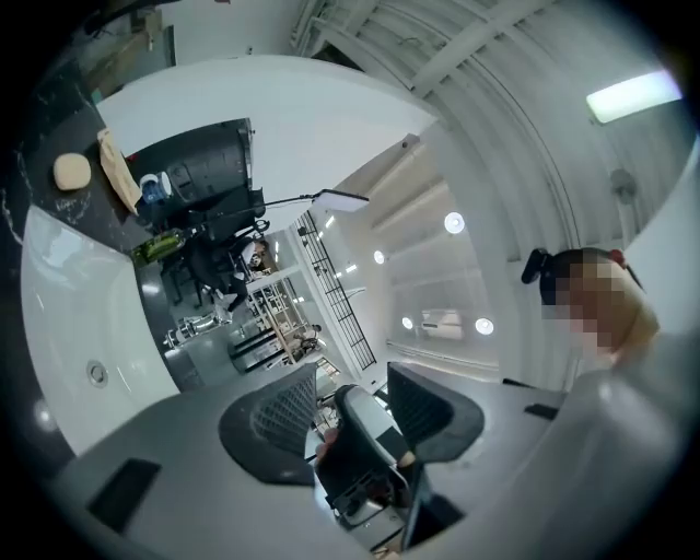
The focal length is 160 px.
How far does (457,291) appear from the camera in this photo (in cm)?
468.9

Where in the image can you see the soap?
[71,171]

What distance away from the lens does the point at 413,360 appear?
5687mm

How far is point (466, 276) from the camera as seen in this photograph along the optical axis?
4.341 m

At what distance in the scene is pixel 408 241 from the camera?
5.879m

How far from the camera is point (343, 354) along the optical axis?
593.9cm

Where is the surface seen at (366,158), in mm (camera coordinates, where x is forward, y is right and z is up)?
(2541, 259, 2190)

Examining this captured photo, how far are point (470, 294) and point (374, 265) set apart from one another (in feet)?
13.062

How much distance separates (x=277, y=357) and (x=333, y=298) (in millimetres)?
4350

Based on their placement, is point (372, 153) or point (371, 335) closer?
point (372, 153)

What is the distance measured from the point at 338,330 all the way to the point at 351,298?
1.498 m

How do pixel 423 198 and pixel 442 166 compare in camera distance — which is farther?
pixel 423 198

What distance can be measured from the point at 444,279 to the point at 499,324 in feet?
13.684

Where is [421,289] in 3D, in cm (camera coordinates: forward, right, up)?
(587.7, 258.1, -32.6)

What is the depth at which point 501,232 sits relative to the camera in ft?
3.584

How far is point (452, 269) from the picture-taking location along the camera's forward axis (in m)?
4.697

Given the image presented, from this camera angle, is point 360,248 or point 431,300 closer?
point 431,300

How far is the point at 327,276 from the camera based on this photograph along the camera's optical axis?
673.0cm
